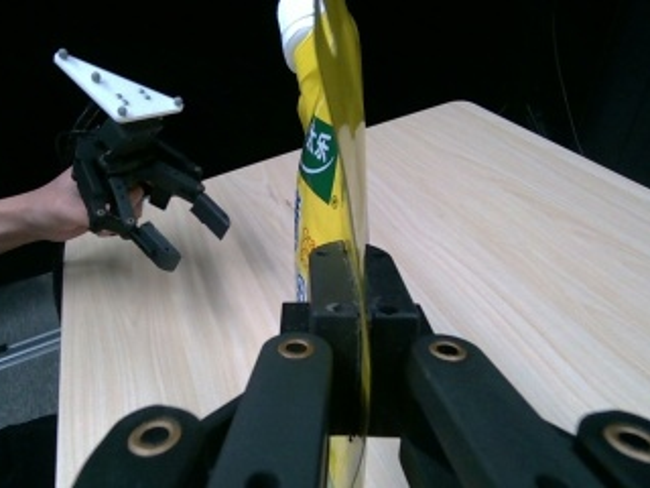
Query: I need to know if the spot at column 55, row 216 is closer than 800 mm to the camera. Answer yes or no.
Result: Yes.
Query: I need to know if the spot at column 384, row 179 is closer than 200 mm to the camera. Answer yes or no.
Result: No.
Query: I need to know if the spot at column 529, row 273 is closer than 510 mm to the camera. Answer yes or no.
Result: Yes.
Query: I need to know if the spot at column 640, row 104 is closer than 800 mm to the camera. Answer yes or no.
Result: No.
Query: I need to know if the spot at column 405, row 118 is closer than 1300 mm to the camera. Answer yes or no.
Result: Yes.
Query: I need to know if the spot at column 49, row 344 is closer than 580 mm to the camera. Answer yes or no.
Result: No.
